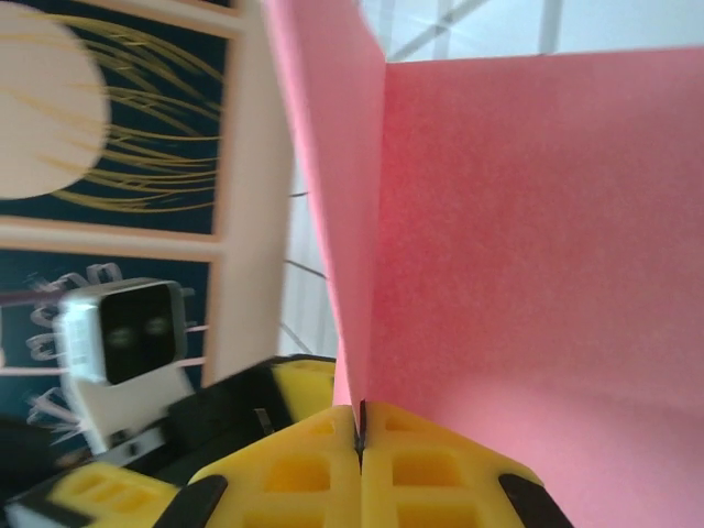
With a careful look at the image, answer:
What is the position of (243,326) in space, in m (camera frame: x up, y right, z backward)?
(-0.094, -0.176, -0.709)

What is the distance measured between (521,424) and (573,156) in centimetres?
9.5

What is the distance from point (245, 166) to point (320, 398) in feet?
1.774

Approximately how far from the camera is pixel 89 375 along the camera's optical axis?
0.184m

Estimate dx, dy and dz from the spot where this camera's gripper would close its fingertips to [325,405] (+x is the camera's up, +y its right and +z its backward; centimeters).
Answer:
(-3.5, -1.6, -12.7)

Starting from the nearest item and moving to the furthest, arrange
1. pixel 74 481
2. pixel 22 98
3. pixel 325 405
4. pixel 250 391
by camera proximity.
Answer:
1. pixel 74 481
2. pixel 325 405
3. pixel 250 391
4. pixel 22 98

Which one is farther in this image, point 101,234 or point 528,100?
point 101,234

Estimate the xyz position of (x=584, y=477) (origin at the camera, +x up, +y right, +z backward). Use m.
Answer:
(-0.072, 0.080, -0.148)

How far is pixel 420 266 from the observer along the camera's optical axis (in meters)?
0.159

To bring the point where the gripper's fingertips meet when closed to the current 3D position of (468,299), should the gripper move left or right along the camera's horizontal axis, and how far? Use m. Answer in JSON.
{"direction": "right", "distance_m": 0.040}

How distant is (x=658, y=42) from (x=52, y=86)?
2.318ft

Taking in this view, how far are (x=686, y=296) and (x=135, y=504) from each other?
18.3 cm

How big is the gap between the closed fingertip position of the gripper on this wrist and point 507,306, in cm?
8.2

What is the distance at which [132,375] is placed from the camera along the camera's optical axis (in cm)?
19.3

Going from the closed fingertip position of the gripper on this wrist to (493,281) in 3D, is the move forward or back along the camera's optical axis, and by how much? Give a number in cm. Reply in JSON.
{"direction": "forward", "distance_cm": 6.1}

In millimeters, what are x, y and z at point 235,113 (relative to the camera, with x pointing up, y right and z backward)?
(242, -181, -677)

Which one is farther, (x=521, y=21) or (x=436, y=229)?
(x=521, y=21)

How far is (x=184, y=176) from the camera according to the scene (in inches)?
26.07

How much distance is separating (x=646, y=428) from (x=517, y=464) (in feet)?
0.355

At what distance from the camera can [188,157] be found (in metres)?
0.662

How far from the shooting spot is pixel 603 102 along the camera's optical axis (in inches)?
5.77

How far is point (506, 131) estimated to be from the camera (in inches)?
6.02

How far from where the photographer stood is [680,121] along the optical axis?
5.55 inches

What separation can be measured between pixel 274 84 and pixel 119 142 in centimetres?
24.9

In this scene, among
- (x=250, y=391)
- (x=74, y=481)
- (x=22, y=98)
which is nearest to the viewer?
(x=74, y=481)

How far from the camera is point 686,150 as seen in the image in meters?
0.140

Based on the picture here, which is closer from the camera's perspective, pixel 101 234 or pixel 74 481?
pixel 74 481
